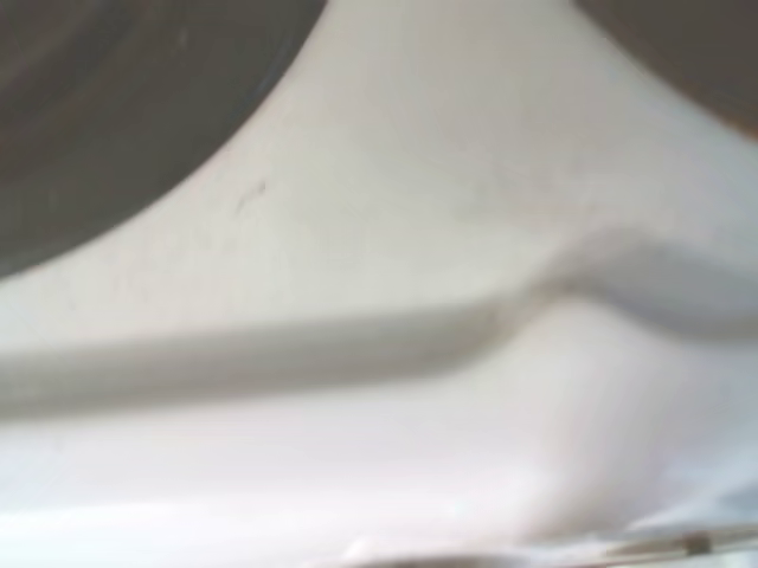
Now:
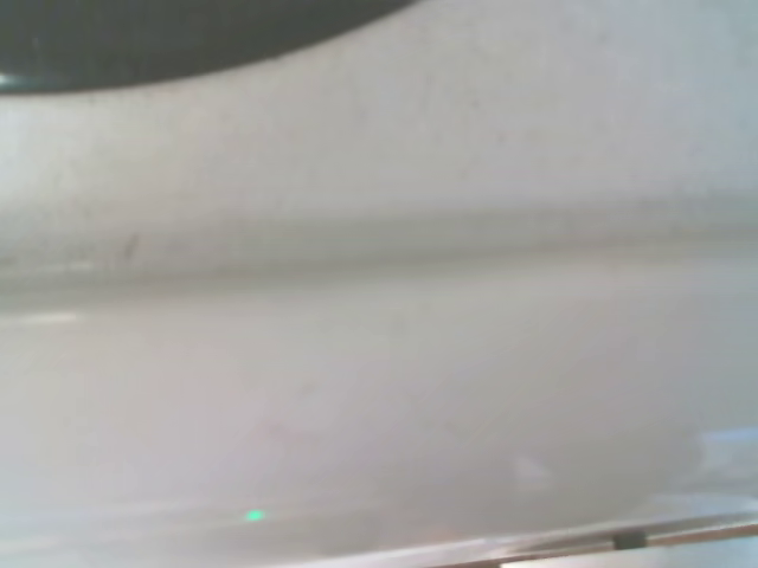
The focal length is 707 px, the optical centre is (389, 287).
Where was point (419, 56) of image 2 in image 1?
[114, 257]
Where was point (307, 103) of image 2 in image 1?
[43, 291]
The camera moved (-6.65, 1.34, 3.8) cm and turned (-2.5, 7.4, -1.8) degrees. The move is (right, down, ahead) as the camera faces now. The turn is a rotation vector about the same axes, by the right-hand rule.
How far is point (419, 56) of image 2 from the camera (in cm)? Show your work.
Match in image 1: (114, 257)
Lens distortion: small
Corrected for the turn = (114, 257) rotated by (2.5, -7.4, 1.8) degrees = (3, 212)
Disparity in x = 3 − 419 = -416 px
Pixels from centre = 3 − 389 = -386 px
Depth = (focal length × move right − pixels from centre × move ahead) ÷ disparity = (707 × (-6.65) − (-386) × 3.8) ÷ (-416) = (-4701.55 − (-1466.8)) ÷ (-416) = -3234.75 ÷ (-416) = 7.8 cm
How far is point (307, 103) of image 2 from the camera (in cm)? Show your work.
Match in image 1: (43, 291)
Lens distortion: small
Corrected for the turn = (43, 291) rotated by (2.5, -7.4, 1.8) degrees = (-78, 246)
Disparity in x = -78 − 307 = -385 px
Pixels from centre = -78 − 389 = -467 px
Depth = (focal length × move right − pixels from centre × move ahead) ÷ disparity = (707 × (-6.65) − (-467) × 3.8) ÷ (-385) = (-4701.55 − (-1774.6)) ÷ (-385) = -2926.95 ÷ (-385) = 7.6 cm
